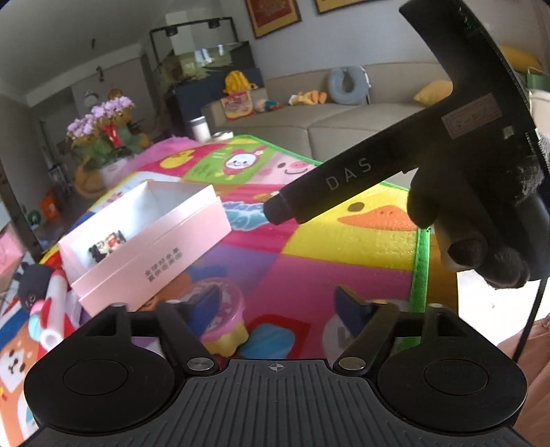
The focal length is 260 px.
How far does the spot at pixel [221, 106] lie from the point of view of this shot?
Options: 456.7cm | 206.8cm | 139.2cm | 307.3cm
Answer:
206.8cm
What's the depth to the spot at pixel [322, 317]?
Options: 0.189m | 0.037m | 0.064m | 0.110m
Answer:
0.189m
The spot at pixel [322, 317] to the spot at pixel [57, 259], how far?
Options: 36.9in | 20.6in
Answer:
20.6in
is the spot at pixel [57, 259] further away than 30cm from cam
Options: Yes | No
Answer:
Yes
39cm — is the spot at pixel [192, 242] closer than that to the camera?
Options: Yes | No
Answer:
Yes
